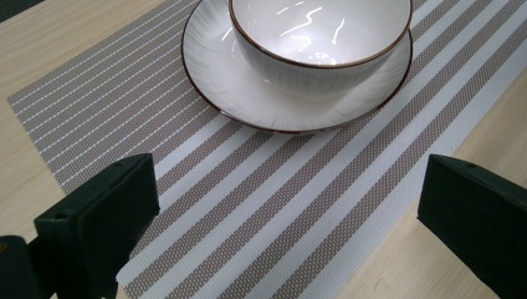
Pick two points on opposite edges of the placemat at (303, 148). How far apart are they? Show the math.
True size ≈ 32.6 cm
Endpoints: (39, 148), (454, 148)
Apparent size = 454 - 39 = 415 px
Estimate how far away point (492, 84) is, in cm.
22.4
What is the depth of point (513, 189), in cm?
6.4
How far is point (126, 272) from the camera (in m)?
0.175
